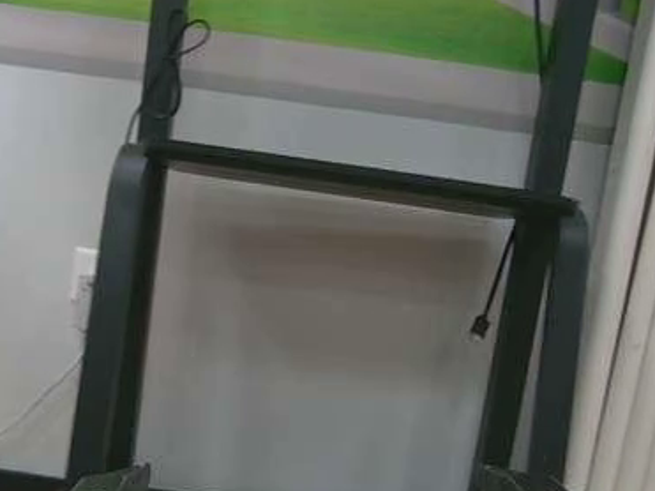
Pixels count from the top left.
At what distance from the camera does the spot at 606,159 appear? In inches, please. 41.5 in
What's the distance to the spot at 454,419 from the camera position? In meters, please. 1.071 m
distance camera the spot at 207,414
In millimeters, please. 1058 mm
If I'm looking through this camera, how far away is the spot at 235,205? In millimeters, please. 1048 mm
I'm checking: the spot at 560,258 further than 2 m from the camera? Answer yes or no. No
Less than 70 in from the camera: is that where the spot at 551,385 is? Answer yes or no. Yes
